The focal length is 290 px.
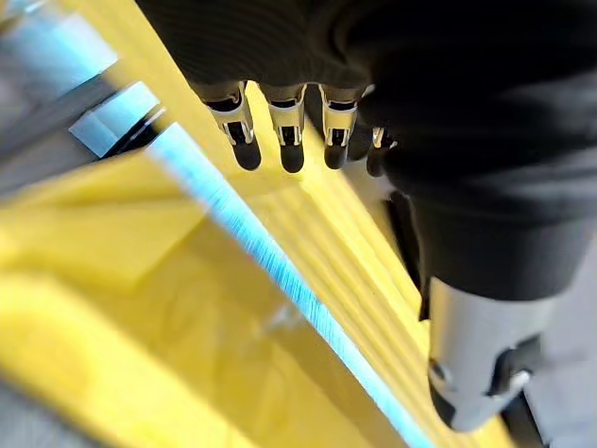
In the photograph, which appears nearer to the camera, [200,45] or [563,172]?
[563,172]

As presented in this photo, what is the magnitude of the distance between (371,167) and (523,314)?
0.133m

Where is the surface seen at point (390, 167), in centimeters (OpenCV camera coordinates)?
(2.0, -1.2, 6.6)

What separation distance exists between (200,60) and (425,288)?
89mm

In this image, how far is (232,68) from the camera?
8.8 cm

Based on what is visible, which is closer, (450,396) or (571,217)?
(571,217)

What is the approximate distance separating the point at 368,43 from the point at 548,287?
60mm

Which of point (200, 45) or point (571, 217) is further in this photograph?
point (200, 45)

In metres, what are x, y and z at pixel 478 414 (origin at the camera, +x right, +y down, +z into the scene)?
(0.052, 0.055, 0.082)

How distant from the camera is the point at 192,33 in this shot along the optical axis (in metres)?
0.078

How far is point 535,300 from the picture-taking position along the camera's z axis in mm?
60

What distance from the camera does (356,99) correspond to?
148mm

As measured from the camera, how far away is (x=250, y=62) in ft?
0.274

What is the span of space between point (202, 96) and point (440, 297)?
0.115 meters

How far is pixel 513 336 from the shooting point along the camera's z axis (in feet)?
0.215

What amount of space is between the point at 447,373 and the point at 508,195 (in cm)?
5.5

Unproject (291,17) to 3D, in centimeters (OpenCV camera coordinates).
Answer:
(-0.1, -4.3, 6.5)

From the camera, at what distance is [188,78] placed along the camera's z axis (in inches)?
3.91

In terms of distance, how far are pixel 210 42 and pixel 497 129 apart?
0.070m

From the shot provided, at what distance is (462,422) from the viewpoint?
0.085 meters

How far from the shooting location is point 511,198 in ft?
0.168
